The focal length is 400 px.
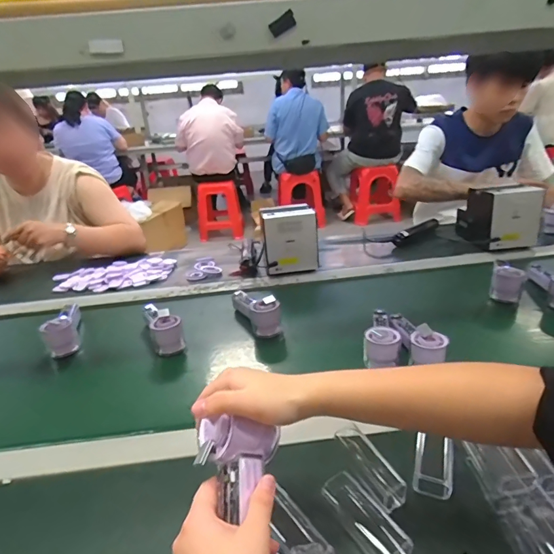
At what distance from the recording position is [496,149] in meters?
1.398

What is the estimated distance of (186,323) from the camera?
2.692 ft

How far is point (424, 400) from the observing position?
35.8 cm

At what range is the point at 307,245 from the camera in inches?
38.16

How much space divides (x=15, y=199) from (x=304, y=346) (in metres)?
1.008

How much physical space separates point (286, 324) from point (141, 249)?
0.648 meters

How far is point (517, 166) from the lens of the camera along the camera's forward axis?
1445 millimetres

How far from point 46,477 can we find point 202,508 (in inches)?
12.08

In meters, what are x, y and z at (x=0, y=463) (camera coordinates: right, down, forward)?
(-0.369, 0.249, 0.541)

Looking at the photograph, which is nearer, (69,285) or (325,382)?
(325,382)

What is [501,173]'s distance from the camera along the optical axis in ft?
4.725

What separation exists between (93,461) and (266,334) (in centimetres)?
35.1

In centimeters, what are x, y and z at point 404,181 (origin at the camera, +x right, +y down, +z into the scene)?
(42.6, -31.9, 135.2)

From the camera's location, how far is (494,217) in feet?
3.265

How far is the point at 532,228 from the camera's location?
101.4 centimetres

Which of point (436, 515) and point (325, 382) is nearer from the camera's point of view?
point (325, 382)

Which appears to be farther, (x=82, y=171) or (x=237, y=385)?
(x=82, y=171)

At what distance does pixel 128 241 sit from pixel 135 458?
2.655ft

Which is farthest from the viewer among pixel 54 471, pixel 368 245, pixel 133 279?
pixel 368 245

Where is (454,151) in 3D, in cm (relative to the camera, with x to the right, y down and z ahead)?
(60.8, -43.0, 138.6)

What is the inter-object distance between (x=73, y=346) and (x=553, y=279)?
944 mm

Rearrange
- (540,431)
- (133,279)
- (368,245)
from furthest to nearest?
(368,245) > (133,279) > (540,431)

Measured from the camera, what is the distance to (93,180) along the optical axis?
122.6 cm
